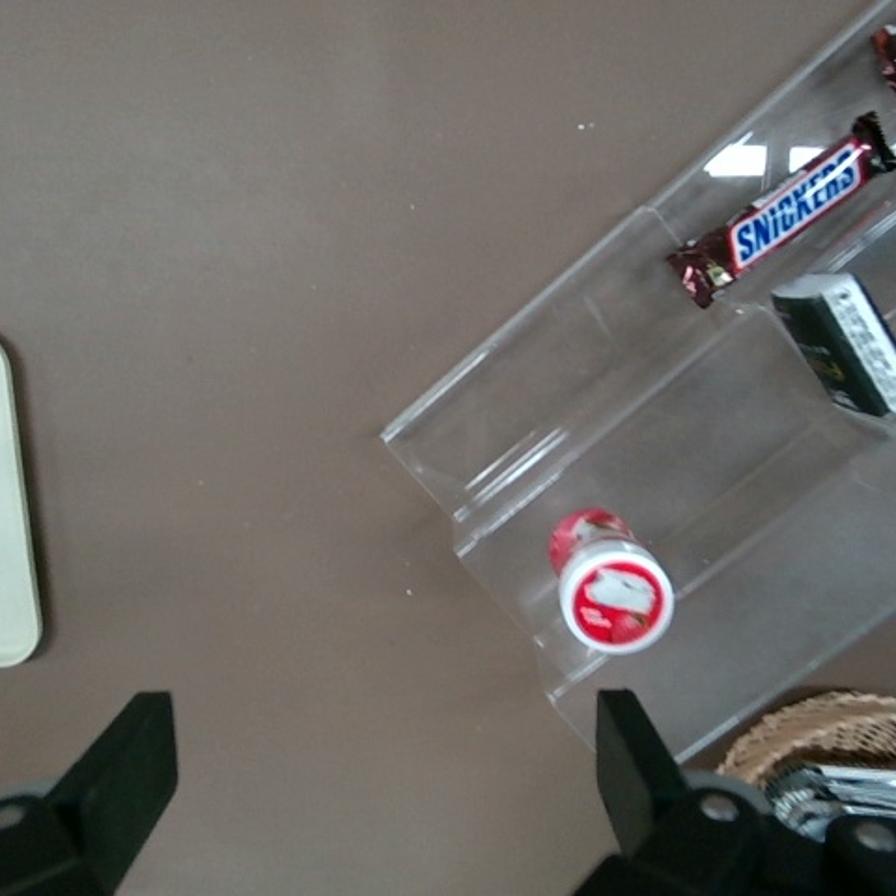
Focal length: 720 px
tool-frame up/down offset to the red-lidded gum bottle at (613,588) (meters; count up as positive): -0.041
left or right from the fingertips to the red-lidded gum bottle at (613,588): right
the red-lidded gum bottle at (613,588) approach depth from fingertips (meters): 0.197
